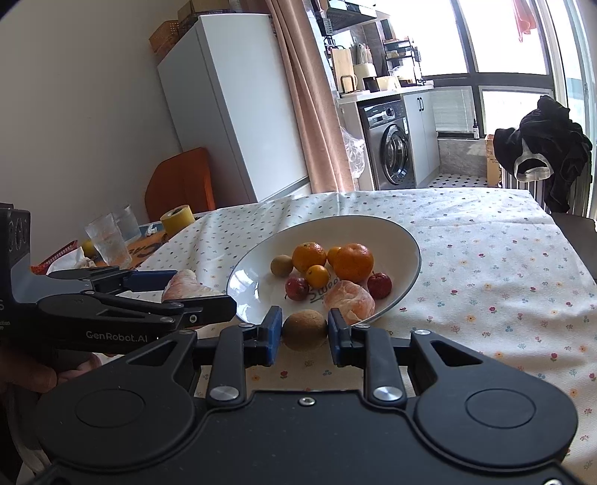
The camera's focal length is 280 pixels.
Is pixel (x=525, y=118) more than 600 millimeters from where the picture was taken?
Answer: yes
Is it the small brown fruit at (x=304, y=329) or pixel (x=258, y=94) that's closer to the camera?
Answer: the small brown fruit at (x=304, y=329)
What's the depth of pixel (x=308, y=423) in this frame?
Answer: 48 millimeters
